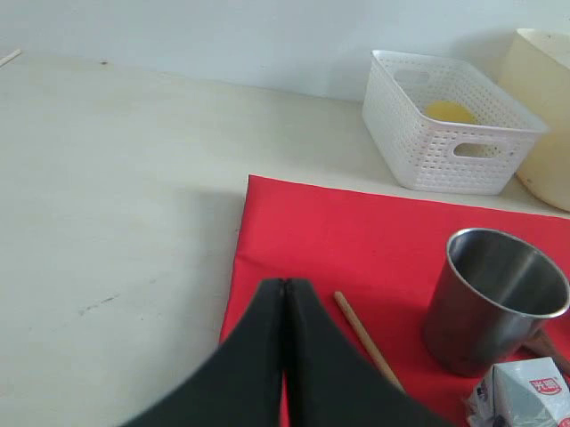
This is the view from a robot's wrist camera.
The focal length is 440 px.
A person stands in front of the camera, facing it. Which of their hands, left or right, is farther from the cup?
Right.
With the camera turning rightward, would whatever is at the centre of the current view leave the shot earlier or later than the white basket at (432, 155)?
Earlier.
